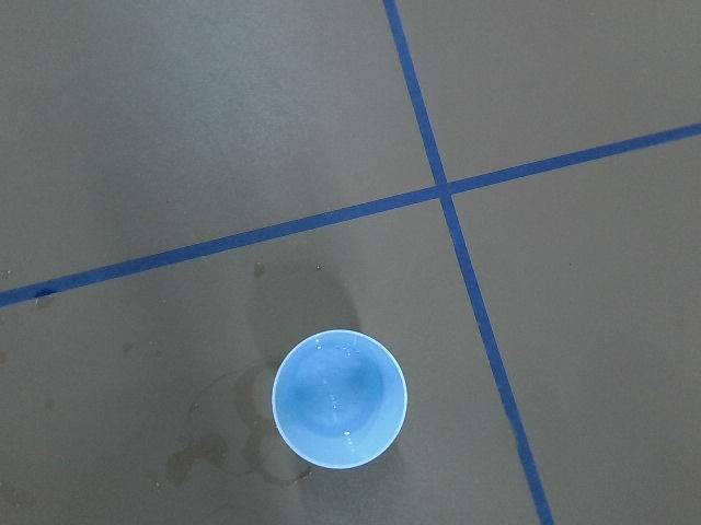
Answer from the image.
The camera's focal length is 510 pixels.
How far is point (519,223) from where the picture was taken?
15.9 in
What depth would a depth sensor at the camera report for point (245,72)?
15.7 in
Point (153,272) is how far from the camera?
14.4 in
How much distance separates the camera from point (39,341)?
13.8 in
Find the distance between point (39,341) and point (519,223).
14.4 in
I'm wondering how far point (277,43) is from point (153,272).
8.1 in
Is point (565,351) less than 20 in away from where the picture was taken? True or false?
True
